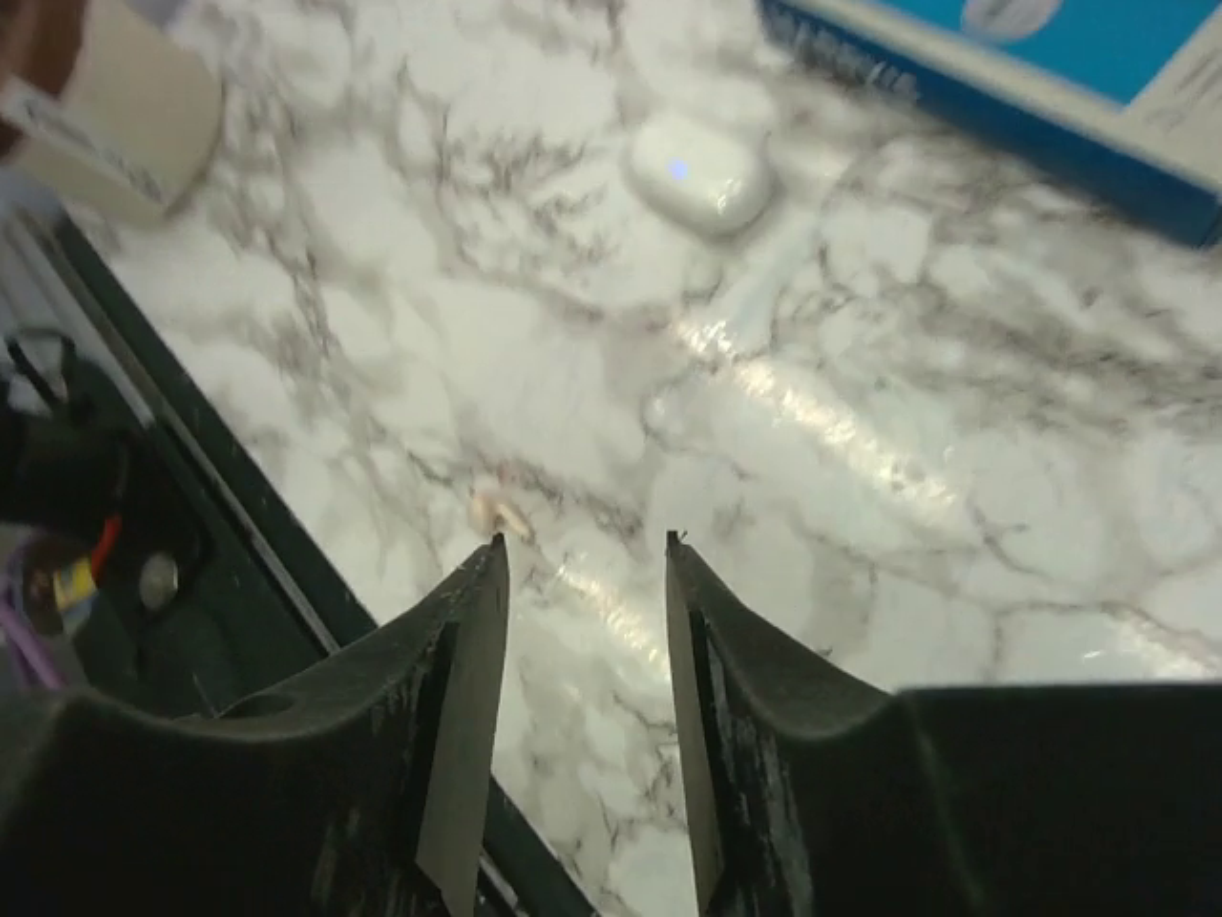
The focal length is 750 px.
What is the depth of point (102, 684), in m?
0.403
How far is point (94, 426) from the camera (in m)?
0.403
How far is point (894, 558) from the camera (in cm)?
25.0
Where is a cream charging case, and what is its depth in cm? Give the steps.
Position in the image: (694, 172)
Endpoints: (675, 219), (720, 131)
Apparent size = sqrt((720 - 675)^2 + (219 - 131)^2) = 99 px
Real size: about 3.9 cm
Depth = focal length * real size / apparent size = 750 * 3.9 / 99 = 29.5 cm
